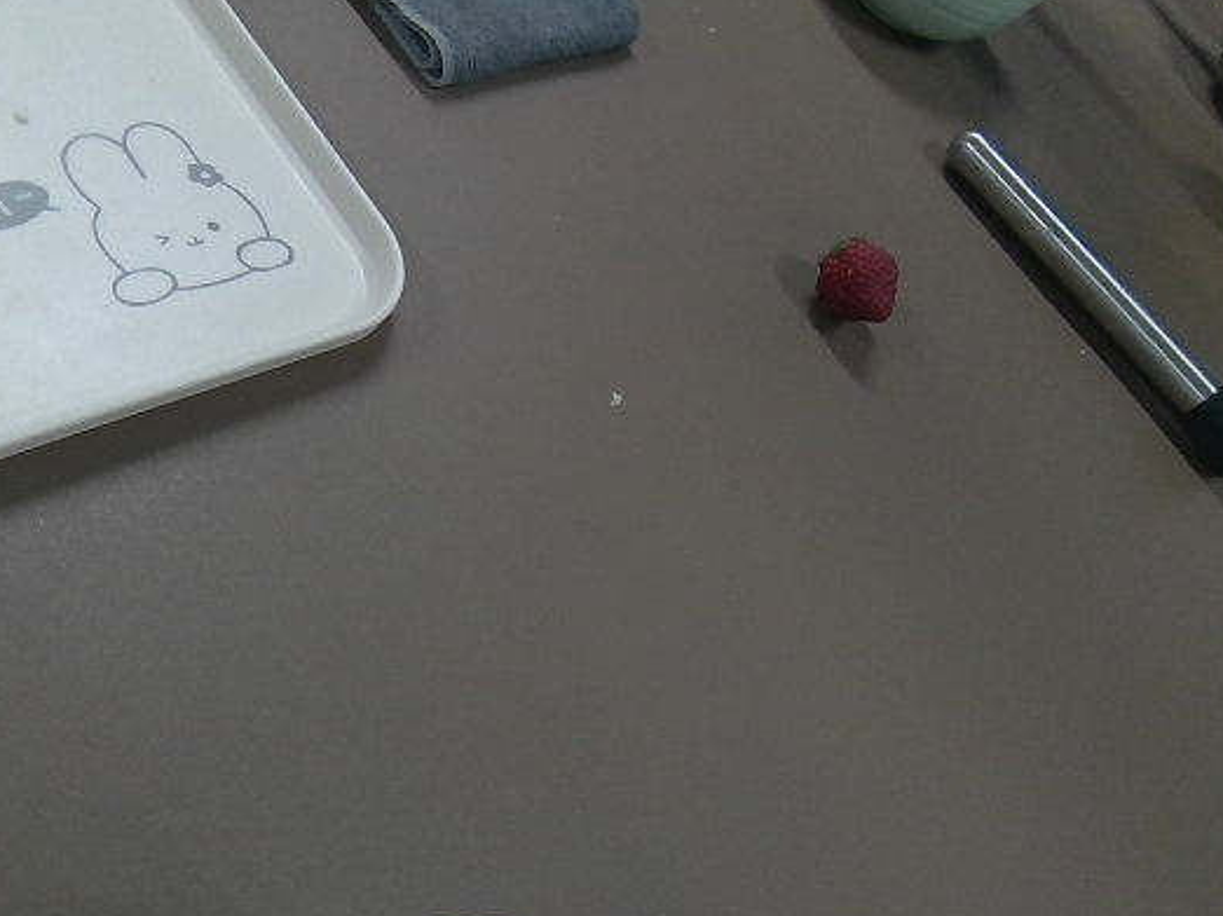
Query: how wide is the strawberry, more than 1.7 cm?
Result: yep
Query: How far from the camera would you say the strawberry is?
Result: 42.5 cm
